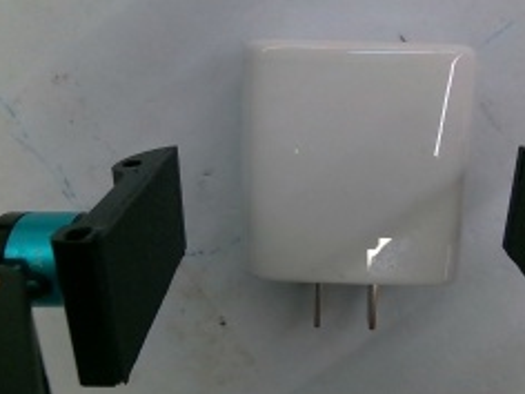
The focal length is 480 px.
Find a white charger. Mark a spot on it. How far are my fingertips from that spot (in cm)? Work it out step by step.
Where the fingertips would meet: at (343, 205), depth ~ 11.4 cm
White charger: at (357, 107), depth ~ 9.7 cm
Forward = object depth - fingertip depth = 9.7 - 11.4 = -1.7 cm
Right of the fingertips ~ 0.1 cm
Down from the fingertips ~ -2.1 cm
Straight-line distance = sqrt(forward**2 + right**2 + down**2) = sqrt((-1.7)**2 + 0.1**2 + (-2.1)**2) = 2.7 cm
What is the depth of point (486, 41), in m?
0.113
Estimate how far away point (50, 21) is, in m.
0.116
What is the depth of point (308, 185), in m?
0.100
